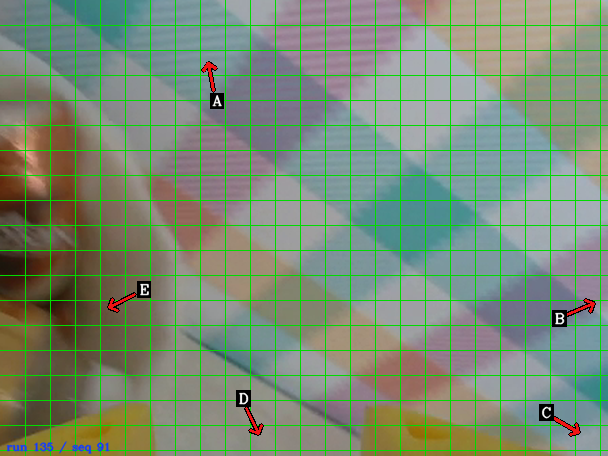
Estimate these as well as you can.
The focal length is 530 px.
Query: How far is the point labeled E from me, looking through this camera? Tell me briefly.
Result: Maybe 30.1 cm.
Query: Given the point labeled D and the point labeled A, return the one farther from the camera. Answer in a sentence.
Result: The point labeled D is deeper.
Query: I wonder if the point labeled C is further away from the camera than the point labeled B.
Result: Yes
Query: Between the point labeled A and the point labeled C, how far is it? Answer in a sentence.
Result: The distance is about 64.5 cm.
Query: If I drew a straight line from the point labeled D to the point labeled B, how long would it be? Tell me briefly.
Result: Approximately 38.9 cm.
